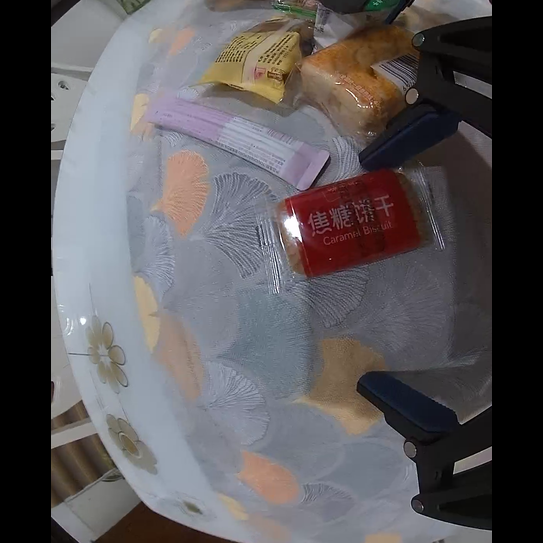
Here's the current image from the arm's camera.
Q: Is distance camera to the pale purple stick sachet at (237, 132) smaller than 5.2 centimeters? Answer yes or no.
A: No.
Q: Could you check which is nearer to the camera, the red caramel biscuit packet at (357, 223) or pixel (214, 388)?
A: The red caramel biscuit packet at (357, 223).
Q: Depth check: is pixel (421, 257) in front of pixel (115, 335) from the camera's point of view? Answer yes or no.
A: Yes.
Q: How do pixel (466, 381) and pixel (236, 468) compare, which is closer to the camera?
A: Pixel (466, 381).
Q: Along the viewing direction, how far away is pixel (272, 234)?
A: 11.5 centimeters.
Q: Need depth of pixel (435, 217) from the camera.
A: 9.0 centimeters.
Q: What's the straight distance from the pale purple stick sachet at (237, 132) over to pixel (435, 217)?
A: 11.6 centimeters.
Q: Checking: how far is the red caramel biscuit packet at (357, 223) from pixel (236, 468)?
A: 17.5 centimeters.
